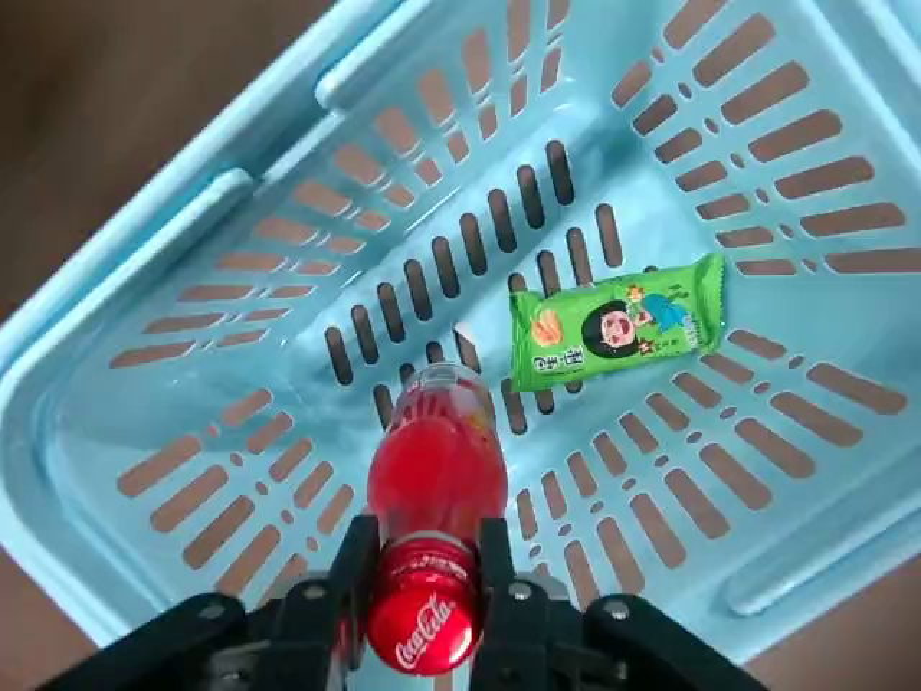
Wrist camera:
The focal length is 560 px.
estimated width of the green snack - 4.9 centimetres
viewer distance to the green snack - 30.9 centimetres
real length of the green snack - 11.8 centimetres
